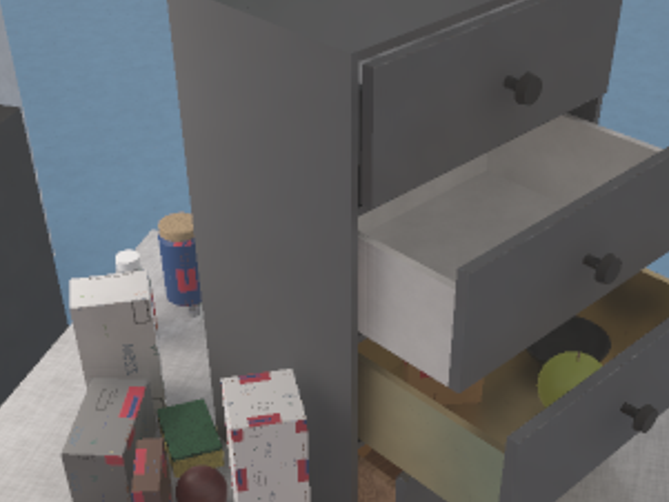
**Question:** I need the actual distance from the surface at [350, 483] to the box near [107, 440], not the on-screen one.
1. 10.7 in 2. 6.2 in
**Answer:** 1

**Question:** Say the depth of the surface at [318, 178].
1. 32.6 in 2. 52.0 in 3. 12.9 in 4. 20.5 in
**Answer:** 1

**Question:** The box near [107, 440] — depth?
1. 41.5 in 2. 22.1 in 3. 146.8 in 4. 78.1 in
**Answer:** 1

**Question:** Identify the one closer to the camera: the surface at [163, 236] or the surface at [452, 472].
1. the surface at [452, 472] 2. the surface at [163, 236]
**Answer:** 1

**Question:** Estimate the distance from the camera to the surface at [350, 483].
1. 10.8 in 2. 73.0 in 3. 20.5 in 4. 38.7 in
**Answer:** 4

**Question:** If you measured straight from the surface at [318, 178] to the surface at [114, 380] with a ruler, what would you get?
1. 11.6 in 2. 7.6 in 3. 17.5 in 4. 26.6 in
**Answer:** 3

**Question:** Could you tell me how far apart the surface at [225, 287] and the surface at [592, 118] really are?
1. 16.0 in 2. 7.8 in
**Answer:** 1

